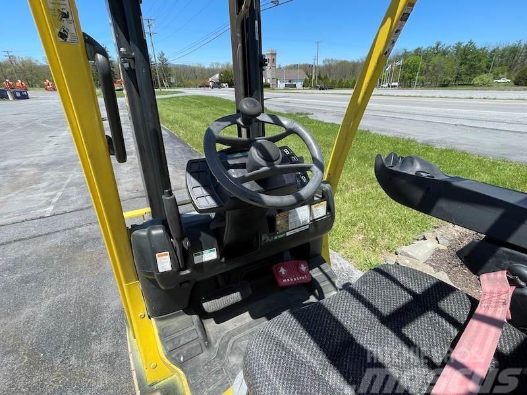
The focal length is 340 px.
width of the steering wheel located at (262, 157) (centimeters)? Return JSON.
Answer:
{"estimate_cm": 34.7}
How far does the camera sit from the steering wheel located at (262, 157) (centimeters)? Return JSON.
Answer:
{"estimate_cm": 93.8}
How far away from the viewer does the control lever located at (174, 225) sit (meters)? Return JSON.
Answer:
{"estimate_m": 0.960}
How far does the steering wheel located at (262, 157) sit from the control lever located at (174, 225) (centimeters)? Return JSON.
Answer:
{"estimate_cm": 31.6}
